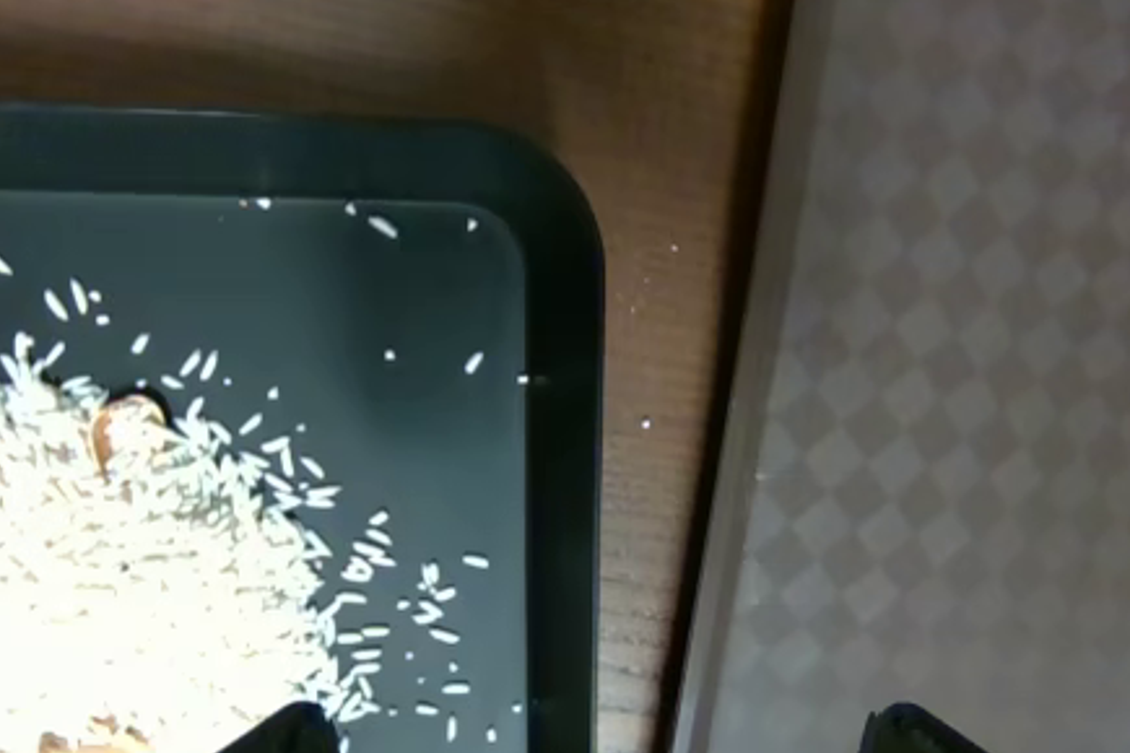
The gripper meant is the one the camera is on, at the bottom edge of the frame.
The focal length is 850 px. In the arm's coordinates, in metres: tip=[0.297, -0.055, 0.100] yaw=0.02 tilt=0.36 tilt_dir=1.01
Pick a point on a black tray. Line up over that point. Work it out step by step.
Black tray: pixel (105, 193)
Spot straight below the gripper: (502, 525)
Error right in the image ≈ -0.081 m
Error up in the image ≈ 0.073 m
Image right, in the arm's axes = (cos(yaw), sin(yaw)) = (cos(0.02), sin(0.02)) = (1.000, 0.020)
Image up, in the arm's axes = (-sin(yaw), cos(yaw)) = (-0.020, 1.000)
Move = error right × image right + error up × image up = -0.081 × (1.000, 0.020) + 0.073 × (-0.020, 1.000) = (-0.082, 0.071) m
Goal = tip + move = (0.297, -0.055) + (-0.082, 0.071) = (0.215, 0.016) m
Length of the move = √((-0.082)² + 0.071²) = 0.108 m
Already lined up (within 0.02 m)? 0.108 ≥ 0.02, so no
